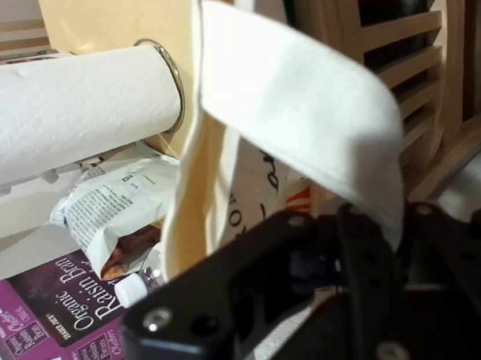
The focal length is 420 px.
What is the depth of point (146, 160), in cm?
67.5
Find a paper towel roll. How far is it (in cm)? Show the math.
Location: (20, 118)
Opposite edges: (37, 61), (65, 164)
Apparent size = sqrt((65 - 37)^2 + (164 - 61)^2) = 107 px
Physical size: about 13.2 cm
Depth = focal length * physical size / apparent size = 420 * 13.2 / 107 = 51.8 cm
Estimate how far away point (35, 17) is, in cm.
112.6
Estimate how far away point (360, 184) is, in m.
0.117
